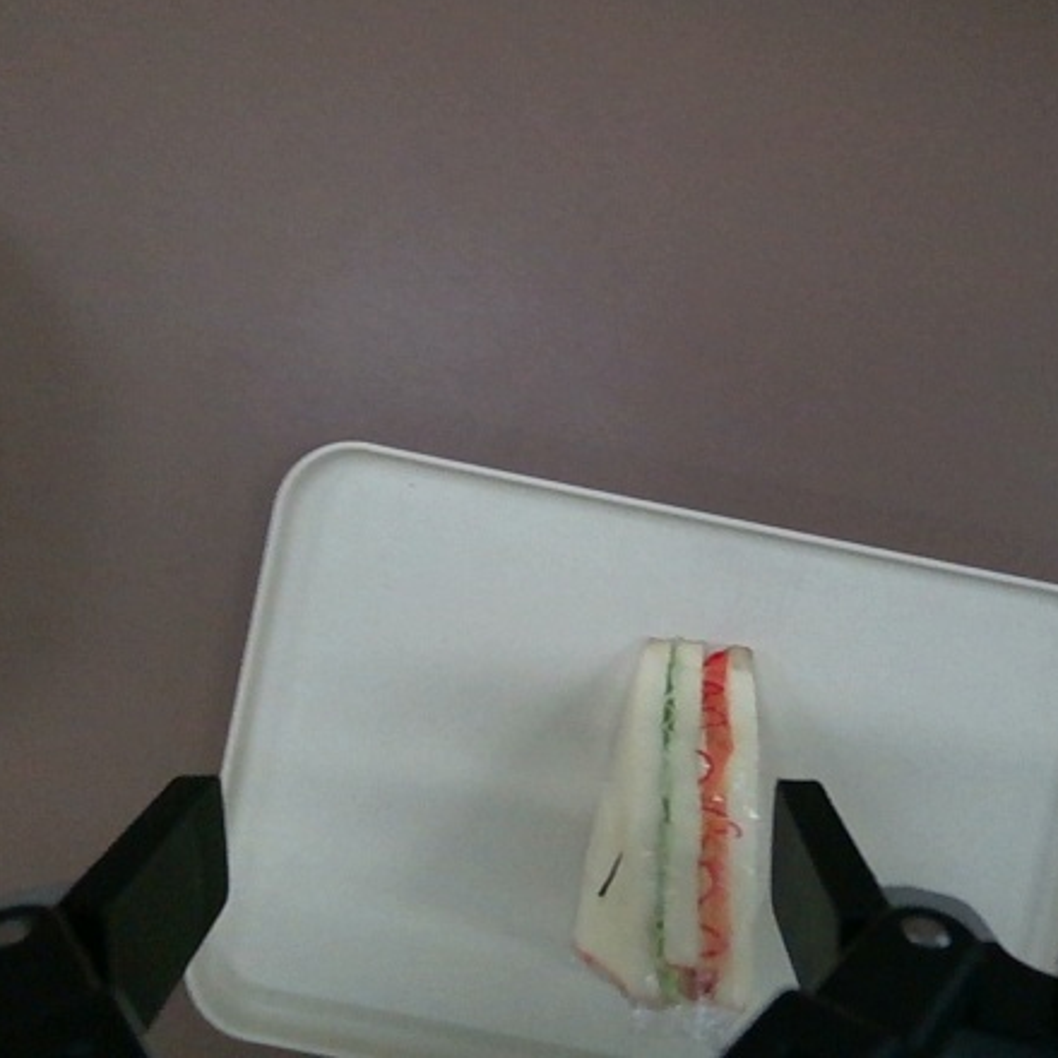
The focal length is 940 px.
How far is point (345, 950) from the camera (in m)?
0.41
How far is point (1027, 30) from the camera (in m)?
0.42
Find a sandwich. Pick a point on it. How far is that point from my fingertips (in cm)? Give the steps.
Where the fingertips would meet: at (507, 792), depth ≈ 16.3 cm
Sandwich: at (681, 828), depth ≈ 37.8 cm
Ahead = object depth - fingertip depth = 37.8 - 16.3 = 21.5 cm
Right of the fingertips ≈ 5.5 cm
Down from the fingertips ≈ 8.3 cm
Straight-line distance = √(ahead² + right² + down²) = √(21.5² + 5.5² + 8.3²) = 23.7 cm
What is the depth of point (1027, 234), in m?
0.42
